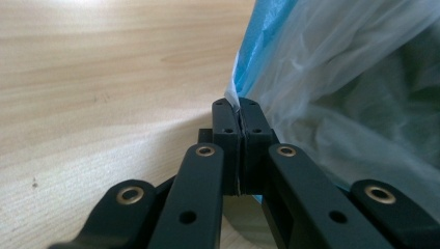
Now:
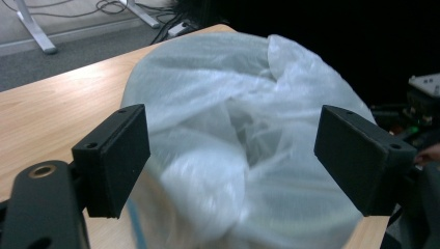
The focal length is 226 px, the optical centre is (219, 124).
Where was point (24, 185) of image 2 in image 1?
on the gripper
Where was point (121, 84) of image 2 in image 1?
out of view
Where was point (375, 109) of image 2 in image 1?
out of view
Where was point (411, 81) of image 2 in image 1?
out of view
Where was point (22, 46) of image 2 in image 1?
out of view
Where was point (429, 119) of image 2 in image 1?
out of view
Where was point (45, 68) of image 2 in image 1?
out of view
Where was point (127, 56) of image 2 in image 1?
out of view
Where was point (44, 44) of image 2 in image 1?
out of view
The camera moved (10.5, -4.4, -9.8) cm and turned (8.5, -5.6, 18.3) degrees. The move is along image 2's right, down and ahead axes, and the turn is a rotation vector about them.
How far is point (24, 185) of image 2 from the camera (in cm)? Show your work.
In image 1: it moves with the camera, so can't triangulate
Depth ≈ 6.1 cm
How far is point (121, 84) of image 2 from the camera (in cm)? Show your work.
In image 1: out of view, so can't triangulate
Depth ≈ 44.8 cm
